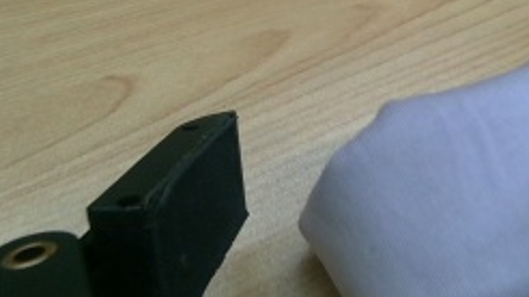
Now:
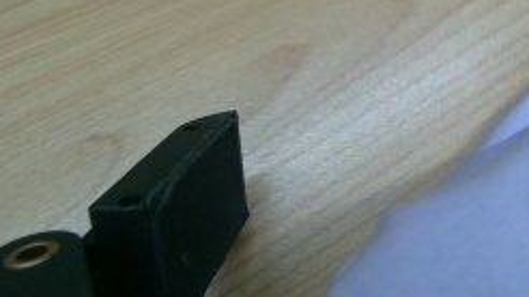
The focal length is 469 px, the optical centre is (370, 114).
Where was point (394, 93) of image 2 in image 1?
[354, 73]
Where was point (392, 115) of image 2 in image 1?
[350, 88]
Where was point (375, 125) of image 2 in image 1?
[336, 94]
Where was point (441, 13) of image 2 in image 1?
[397, 22]
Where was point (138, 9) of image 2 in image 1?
out of view
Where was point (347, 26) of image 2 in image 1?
[322, 22]
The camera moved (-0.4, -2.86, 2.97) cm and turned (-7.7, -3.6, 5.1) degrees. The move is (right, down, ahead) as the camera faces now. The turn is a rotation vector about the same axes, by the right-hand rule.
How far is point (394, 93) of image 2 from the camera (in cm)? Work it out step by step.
Same point in image 1: (354, 73)
Lens distortion: small
Without the rotation = (354, 73) rotated by (7.7, 3.6, -5.1) degrees = (377, 9)
Shift in y = 9 - 93 = -84 px
Pixels from centre = 9 - 114 = -105 px
Depth = (focal length × move down - pixels from centre × move ahead) / shift = (469 × (-2.86) - (-105) × 2.97) / (-84) = (-1341.34 - (-311.85)) / (-84) = -1029.49 / (-84) = 12.3 cm
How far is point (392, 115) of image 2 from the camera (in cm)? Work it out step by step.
Same point in image 1: (350, 88)
Lens distortion: small
Without the rotation = (350, 88) rotated by (7.7, 3.6, -5.1) degrees = (374, 25)
Shift in y = 25 - 115 = -90 px
Pixels from centre = 25 - 114 = -89 px
Depth = (focal length × move down - pixels from centre × move ahead) / shift = (469 × (-2.86) - (-89) × 2.97) / (-90) = (-1341.34 - (-264.33)) / (-90) = -1077.01 / (-90) = 12.0 cm
